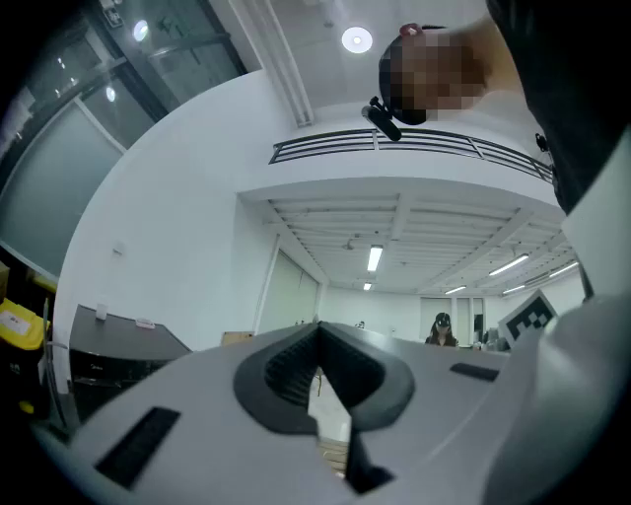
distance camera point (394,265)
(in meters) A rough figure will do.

3.4 m

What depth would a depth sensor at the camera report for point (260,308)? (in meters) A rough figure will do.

2.2 m

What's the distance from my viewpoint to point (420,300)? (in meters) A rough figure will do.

5.2 m

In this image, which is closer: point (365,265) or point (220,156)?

point (220,156)

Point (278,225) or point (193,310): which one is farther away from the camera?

point (278,225)

